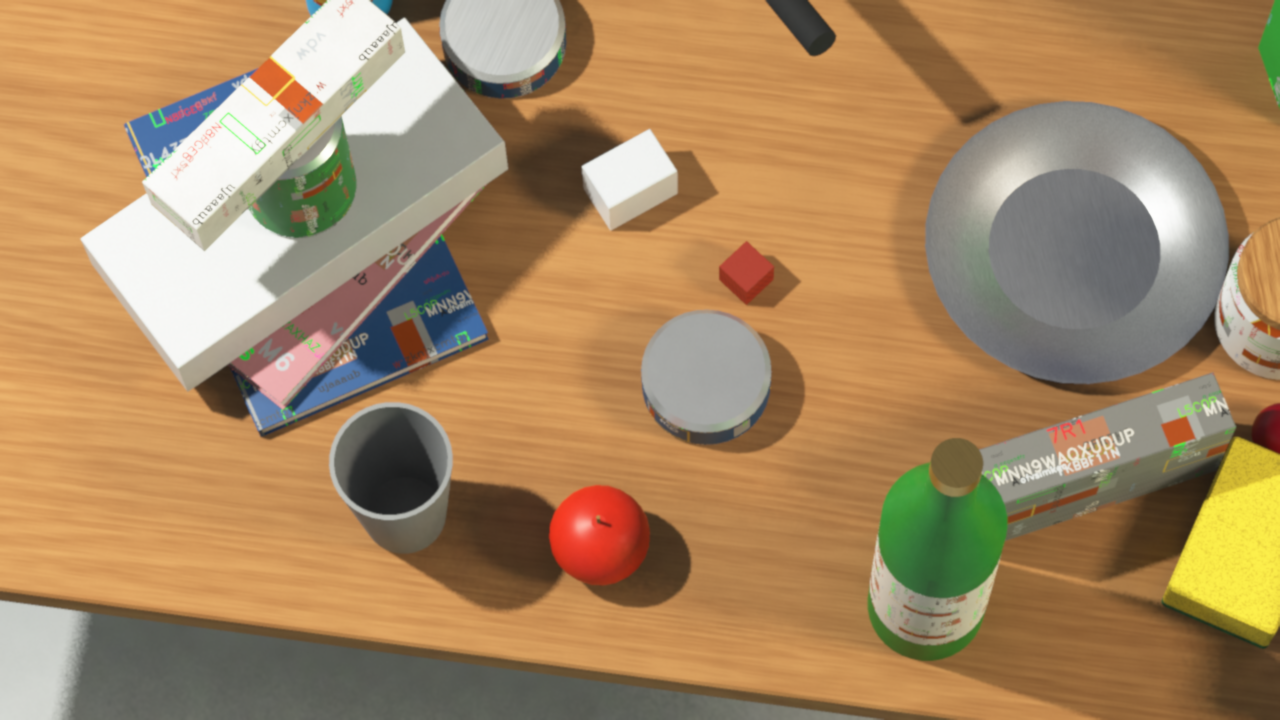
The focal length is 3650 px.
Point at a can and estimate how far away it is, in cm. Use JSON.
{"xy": [503, 44], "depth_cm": 246.1}
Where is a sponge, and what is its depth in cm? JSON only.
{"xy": [1235, 550], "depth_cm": 233.1}
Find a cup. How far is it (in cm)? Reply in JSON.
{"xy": [394, 474], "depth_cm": 238.8}
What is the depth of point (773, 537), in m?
2.381
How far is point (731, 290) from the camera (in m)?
2.435
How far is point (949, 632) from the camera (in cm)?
228.9
